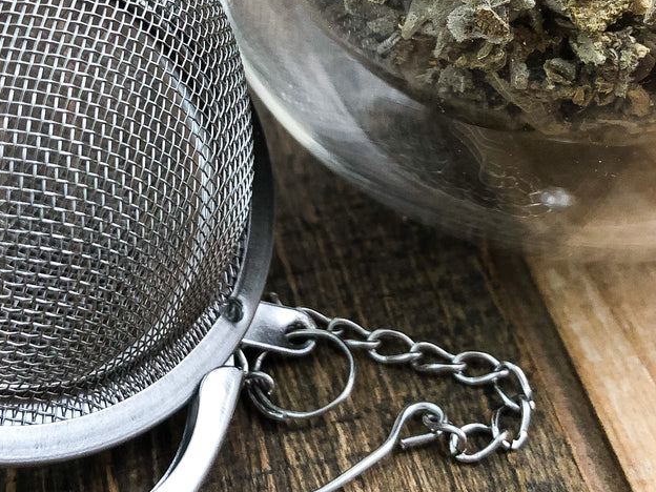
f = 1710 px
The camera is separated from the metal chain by 168 millimeters.
